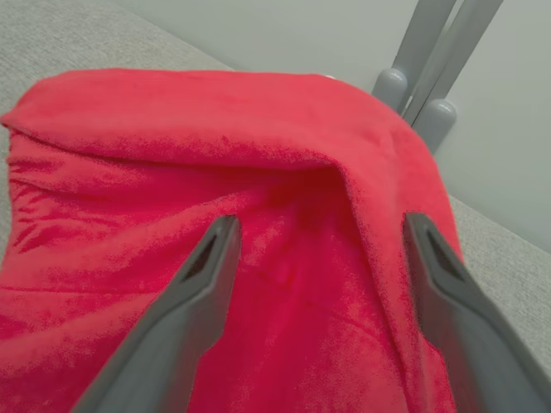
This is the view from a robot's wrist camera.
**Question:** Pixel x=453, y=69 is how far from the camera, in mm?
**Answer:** 435mm

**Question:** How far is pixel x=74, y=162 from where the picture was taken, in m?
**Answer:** 0.157m

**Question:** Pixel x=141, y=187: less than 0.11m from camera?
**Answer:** no

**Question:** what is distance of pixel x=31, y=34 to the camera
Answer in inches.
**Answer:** 10.0in

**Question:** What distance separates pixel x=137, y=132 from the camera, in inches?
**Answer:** 5.7in

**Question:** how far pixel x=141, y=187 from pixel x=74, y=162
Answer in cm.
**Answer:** 2.9cm

